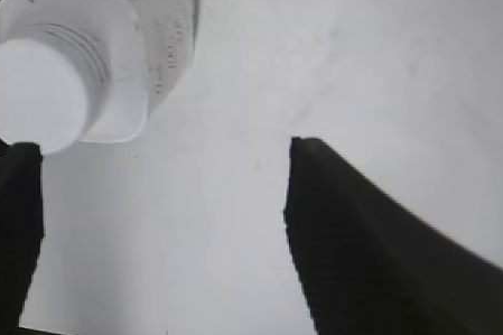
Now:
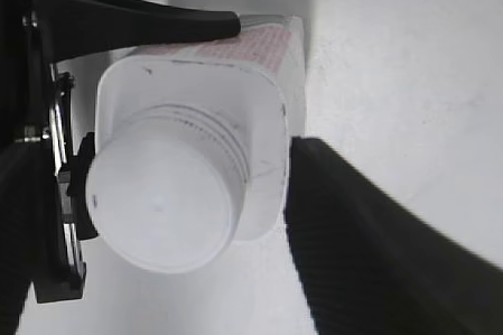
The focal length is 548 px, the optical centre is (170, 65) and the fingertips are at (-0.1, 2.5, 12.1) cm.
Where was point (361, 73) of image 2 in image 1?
[241, 15]
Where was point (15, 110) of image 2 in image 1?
out of view
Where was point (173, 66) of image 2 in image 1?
out of view
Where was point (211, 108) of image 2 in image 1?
[76, 25]
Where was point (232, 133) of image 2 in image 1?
[92, 44]
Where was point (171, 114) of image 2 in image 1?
[42, 29]
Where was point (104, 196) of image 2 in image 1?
out of view
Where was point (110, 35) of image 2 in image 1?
out of view
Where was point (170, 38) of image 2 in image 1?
out of view
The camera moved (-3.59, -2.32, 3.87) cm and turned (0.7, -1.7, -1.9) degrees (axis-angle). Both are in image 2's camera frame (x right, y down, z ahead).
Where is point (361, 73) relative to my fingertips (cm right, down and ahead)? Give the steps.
Match in image 1: (241, 15)
Lens distortion: small
With the camera's turn undone = (241, 15) rotated by (-0.7, 1.7, 1.9) degrees = (259, 24)
Shift in x = 259 − 361 = -102 px
Pixels from centre = 259 − 170 = 89 px
Depth = (focal length × move right − pixels from centre × move ahead) / shift = (548 × (-3.59) − 89 × 3.87) / (-102) = (-1967.32 − 344.43) / (-102) = -2311.75 / (-102) = 22.7 cm
Right of the camera = (x − centre x) × depth / focal length = (361 − 170) × 22.7 / 548 = 7.9 cm
Down from the camera = (y − centre y) × depth / focal length = (73 − 65) × 22.7 / 548 = 0.3 cm
From the fingertips = (right, down, depth) − fingertips = (7.9, 0.3, 22.7) − (-0.1, 2.5, 12.1) = (8.0, -2.2, 10.6) cm
Between the fingers? no
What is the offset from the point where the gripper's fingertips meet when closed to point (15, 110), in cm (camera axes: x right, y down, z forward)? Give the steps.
Match in image 1: out of view, so can't triangulate
Depth by eye ≈ 18.5 cm
Right of the camera = (x − centre x) × depth / focal length = (15 − 170) × 18.5 / 548 = -5.2 cm
Down from the camera = (y − centre y) × depth / focal length = (110 − 65) × 18.5 / 548 = 1.5 cm
From the fingertips = (right, down, depth) − fingertips = (-5.2, 1.5, 18.5) − (-0.1, 2.5, 12.1) = (-5.1, -1.0, 6.4) cm
Between the fingers? no
